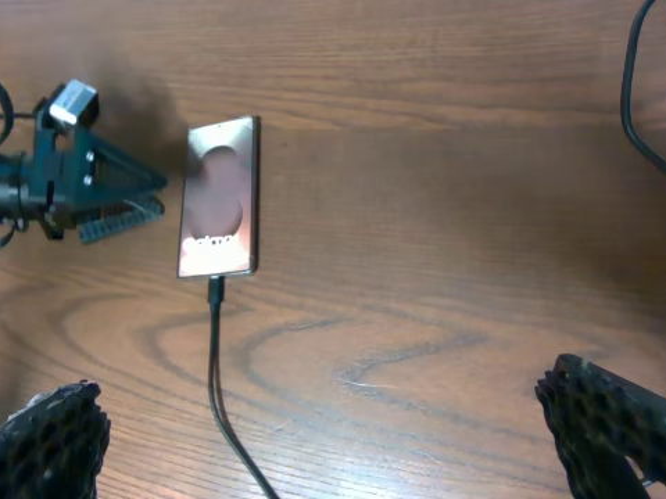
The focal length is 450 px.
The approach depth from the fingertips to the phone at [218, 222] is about 324 mm.
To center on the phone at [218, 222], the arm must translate left.
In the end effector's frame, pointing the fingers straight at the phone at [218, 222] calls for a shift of 84 mm to the left and 84 mm down.
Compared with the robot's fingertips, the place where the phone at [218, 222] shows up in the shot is higher.
